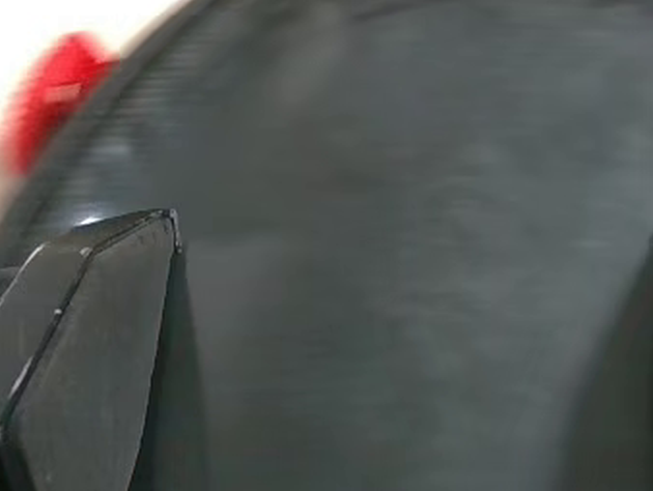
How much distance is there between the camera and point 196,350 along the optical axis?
0.102 m

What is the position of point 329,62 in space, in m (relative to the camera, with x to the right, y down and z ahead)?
(0.001, -0.030, 0.123)

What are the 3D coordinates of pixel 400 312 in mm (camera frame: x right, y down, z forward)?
(10, 9, 104)

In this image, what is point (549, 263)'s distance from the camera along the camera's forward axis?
10.6cm

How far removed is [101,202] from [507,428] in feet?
0.211

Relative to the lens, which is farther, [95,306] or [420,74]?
[420,74]

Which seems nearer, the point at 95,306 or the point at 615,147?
the point at 95,306

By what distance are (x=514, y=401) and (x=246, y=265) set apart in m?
0.040

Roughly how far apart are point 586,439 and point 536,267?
0.078ft

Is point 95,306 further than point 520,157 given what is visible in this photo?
No

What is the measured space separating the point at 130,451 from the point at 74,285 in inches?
0.84

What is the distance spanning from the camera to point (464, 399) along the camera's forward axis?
0.099 meters

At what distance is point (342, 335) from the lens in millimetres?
103

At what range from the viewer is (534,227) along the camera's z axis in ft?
0.357

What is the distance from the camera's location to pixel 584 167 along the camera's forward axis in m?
0.113

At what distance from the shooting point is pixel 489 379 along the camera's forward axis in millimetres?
100

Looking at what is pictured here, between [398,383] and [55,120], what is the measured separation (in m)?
0.067

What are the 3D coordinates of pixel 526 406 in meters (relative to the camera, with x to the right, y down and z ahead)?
(0.025, 0.020, 0.098)

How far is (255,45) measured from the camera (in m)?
0.124

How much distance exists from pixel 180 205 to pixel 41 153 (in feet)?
0.080

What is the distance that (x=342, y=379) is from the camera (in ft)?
0.329
